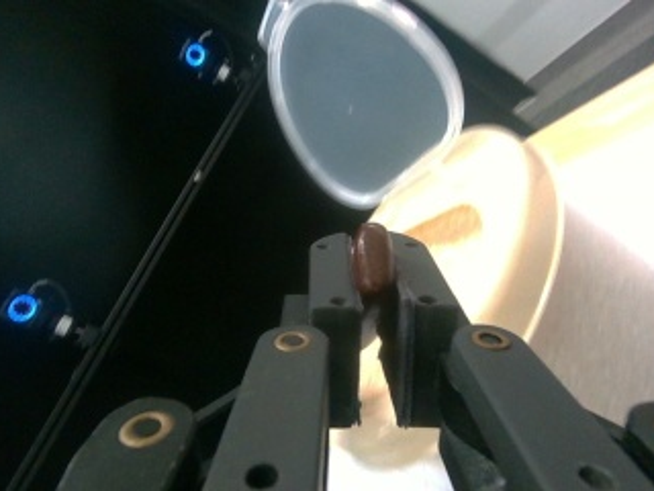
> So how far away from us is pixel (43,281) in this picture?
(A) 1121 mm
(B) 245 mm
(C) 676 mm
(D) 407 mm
(A)
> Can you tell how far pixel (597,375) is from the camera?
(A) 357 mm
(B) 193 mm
(B)
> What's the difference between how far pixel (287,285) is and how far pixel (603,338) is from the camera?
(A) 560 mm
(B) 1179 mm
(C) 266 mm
(B)
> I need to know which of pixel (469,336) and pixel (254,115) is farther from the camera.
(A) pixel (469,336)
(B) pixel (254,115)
(B)
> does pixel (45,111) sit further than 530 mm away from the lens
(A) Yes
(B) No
(A)
